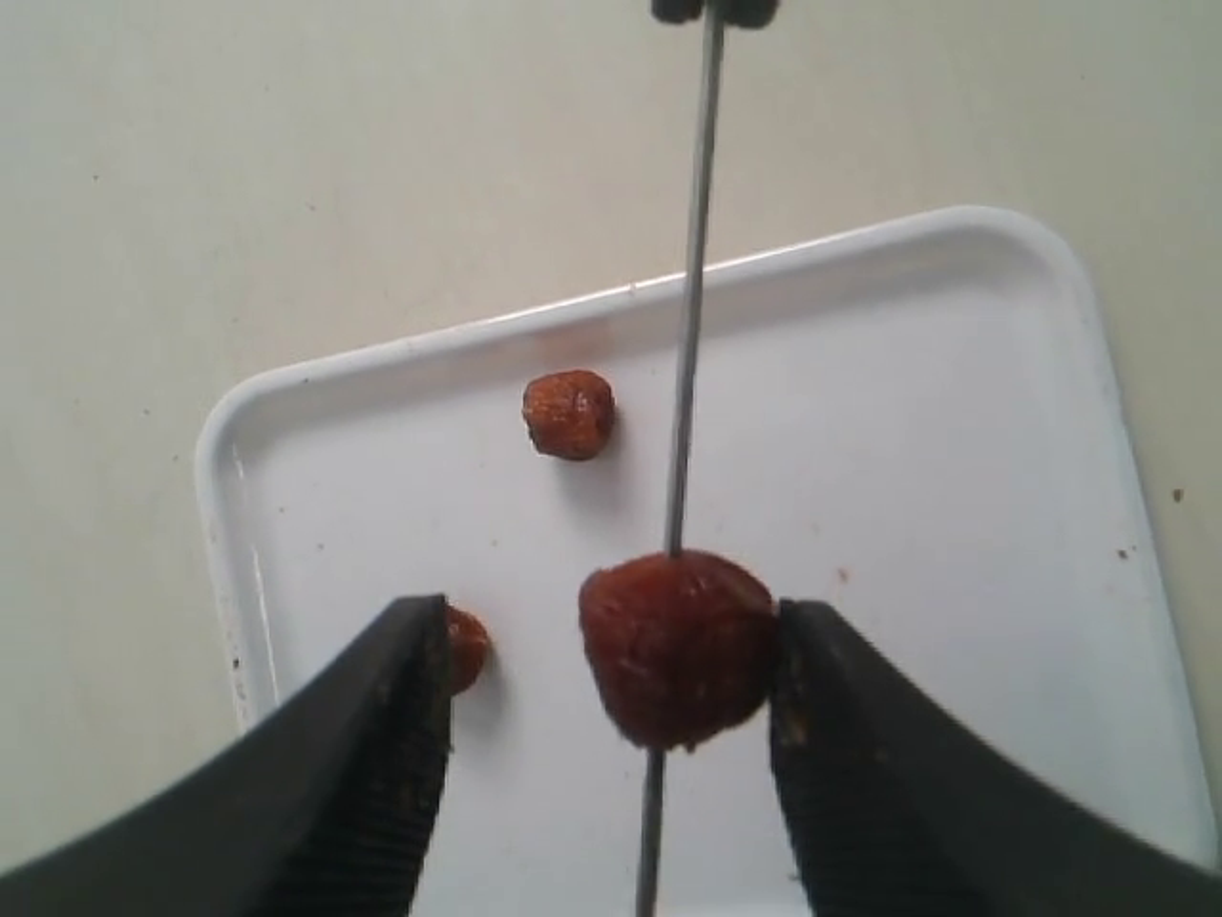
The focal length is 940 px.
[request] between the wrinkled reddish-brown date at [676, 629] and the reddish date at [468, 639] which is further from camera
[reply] the reddish date
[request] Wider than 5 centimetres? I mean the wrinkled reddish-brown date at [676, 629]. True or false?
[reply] false
